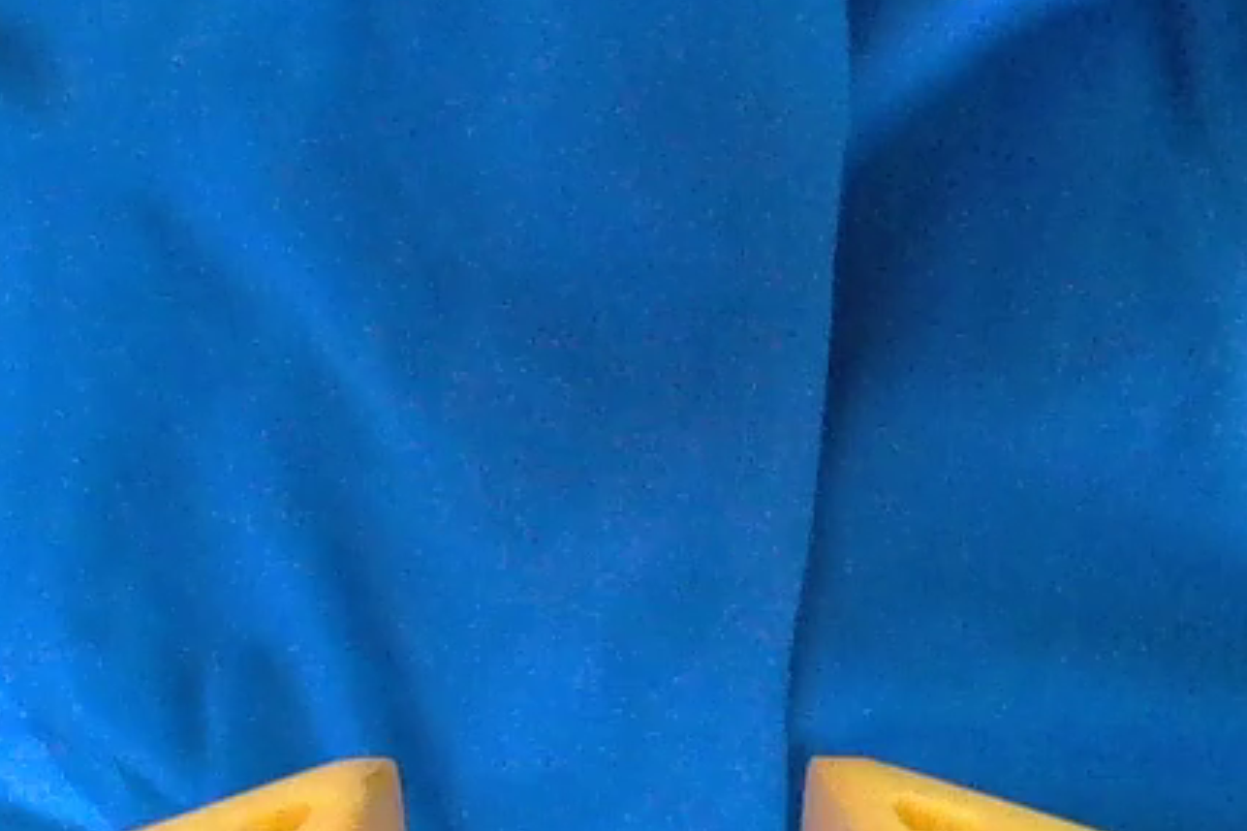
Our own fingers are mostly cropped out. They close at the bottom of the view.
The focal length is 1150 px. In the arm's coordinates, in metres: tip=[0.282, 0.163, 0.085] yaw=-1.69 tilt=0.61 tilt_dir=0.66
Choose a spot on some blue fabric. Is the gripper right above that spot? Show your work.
Blue fabric: pixel (393, 257)
Where the gripper would land: (823, 626)
Gap right in the image ≈ -0.068 m
Gap up in the image ≈ 0.052 m
Image right, in the arm's axes = (cos(yaw), sin(yaw)) = (cos(-1.69), sin(-1.69)) = (-0.119, -0.993)
Image up, in the arm's axes = (-sin(yaw), cos(yaw)) = (0.993, -0.119)
Move = gap right × image right + gap up × image up = -0.068 × (-0.119, -0.993) + 0.052 × (0.993, -0.119) = (0.060, 0.061) m
New position = tip + move = (0.282, 0.163) + (0.060, 0.061) = (0.342, 0.224) m
Distance to move = √(0.060² + 0.061²) = 0.086 m
Lined up (within 0.02 m)? 0.086 ≥ 0.02, so no
